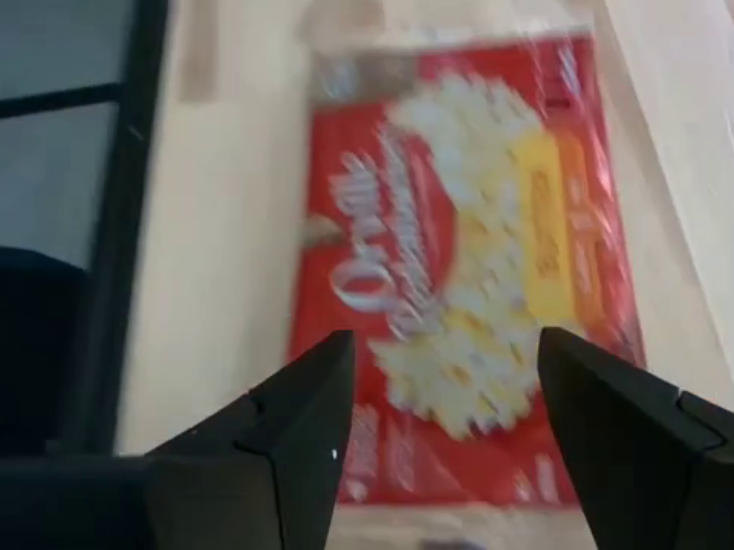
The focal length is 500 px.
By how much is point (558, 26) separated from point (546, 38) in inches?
1.06

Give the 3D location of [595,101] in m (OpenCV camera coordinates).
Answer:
(0.073, -0.056, 0.153)

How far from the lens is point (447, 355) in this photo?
0.417ft

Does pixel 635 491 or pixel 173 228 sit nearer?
pixel 635 491

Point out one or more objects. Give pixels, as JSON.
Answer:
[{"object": "flat clear-wrapped popcorn packet", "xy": [459, 262]}]

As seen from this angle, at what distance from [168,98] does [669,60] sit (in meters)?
0.192

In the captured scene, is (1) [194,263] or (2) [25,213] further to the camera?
(2) [25,213]

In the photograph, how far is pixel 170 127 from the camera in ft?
0.661

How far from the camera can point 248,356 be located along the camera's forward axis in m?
0.161

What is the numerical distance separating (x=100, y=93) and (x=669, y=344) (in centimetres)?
23.1

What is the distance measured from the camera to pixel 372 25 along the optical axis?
0.201 metres

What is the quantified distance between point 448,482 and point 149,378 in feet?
0.334

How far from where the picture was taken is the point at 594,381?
7.7 centimetres

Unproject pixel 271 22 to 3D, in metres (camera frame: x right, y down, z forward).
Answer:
(-0.039, -0.106, 0.212)

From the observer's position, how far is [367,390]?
12.9 cm

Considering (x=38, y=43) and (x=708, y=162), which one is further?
(x=38, y=43)

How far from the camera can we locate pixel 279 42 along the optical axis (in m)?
0.207

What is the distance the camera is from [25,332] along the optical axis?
177 mm
